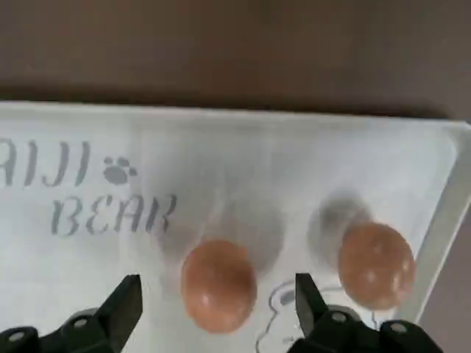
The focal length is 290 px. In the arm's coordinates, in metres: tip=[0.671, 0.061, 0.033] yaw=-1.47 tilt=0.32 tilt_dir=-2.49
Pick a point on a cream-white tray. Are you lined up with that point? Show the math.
Cream-white tray: at (243, 161)
Going straight down, the gripper lands at: (220, 277)
Gap right in the image ≈ 0.017 m
Gap up in the image ≈ 0.059 m
Image right, in the arm's axes = (cos(yaw), sin(yaw)) = (cos(-1.47), sin(-1.47)) = (0.101, -0.995)
Image up, in the arm's axes = (-sin(yaw), cos(yaw)) = (0.995, 0.101)
Move = gap right × image right + gap up × image up = 0.017 × (0.101, -0.995) + 0.059 × (0.995, 0.101) = (0.060, -0.011) m
Goal = tip + move = (0.671, 0.061) + (0.060, -0.011) = (0.731, 0.050) m
Distance to move = √(0.060² + (-0.011)²) = 0.061 m
Lined up (within 0.02 m)? 0.061 ≥ 0.02, so no
